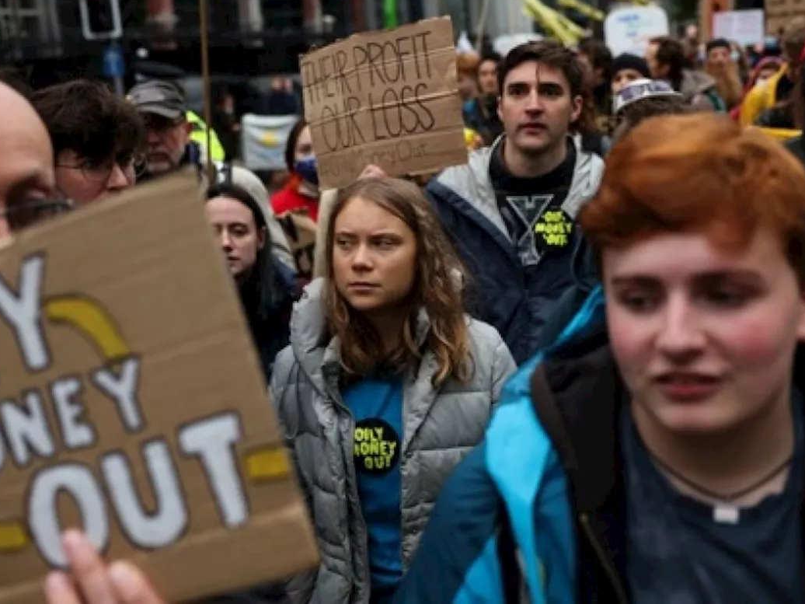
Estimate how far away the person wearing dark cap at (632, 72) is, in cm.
830.5
